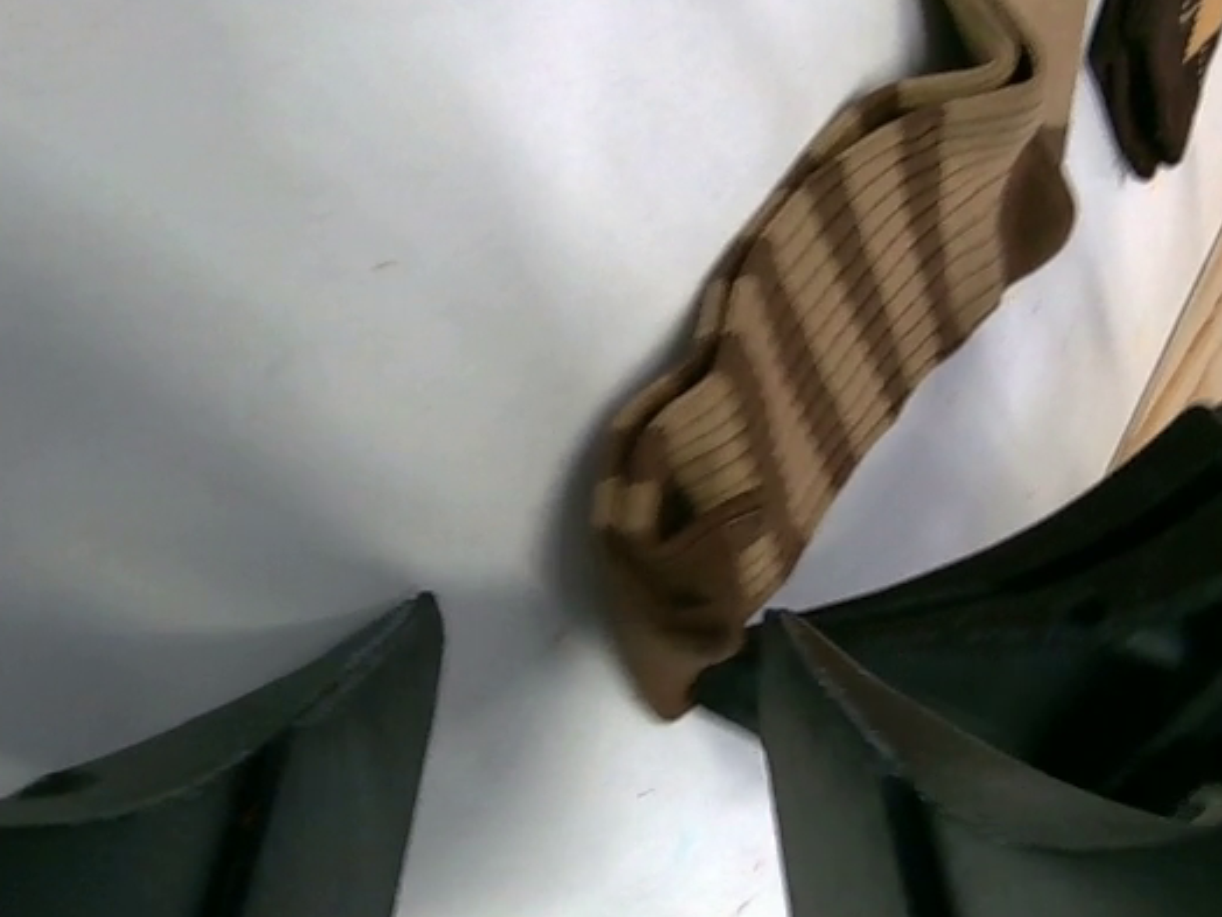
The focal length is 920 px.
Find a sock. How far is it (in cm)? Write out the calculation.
Location: (924, 199)
Edge pixels: (620, 651), (1033, 41)
Span in the image = sqrt((1033 - 620)**2 + (651 - 41)**2) = 737 px
Real span ~ 15.3 cm
Depth = focal length * real span / span in the image = 920 * 15.3 / 737 = 19.1 cm
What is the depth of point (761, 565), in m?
0.197
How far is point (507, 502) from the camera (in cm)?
15.8
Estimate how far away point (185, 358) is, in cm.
11.2
